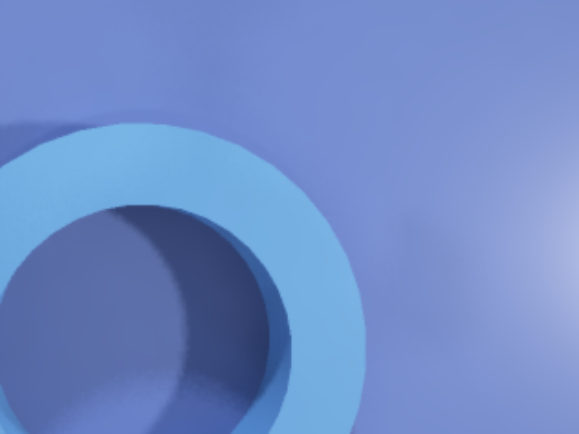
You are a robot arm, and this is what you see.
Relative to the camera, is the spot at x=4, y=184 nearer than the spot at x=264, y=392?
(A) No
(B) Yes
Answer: (B)
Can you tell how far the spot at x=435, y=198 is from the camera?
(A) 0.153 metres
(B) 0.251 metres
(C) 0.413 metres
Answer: (B)
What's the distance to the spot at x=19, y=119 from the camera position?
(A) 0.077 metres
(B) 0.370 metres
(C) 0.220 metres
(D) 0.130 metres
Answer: (C)
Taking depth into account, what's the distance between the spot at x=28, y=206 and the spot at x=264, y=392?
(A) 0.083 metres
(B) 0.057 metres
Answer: (A)
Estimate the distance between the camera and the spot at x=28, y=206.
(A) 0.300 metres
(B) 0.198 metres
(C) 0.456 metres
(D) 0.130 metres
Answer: (B)
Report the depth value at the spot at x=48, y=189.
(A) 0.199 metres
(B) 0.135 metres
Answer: (A)
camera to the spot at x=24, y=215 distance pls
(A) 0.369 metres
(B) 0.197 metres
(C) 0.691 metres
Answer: (B)
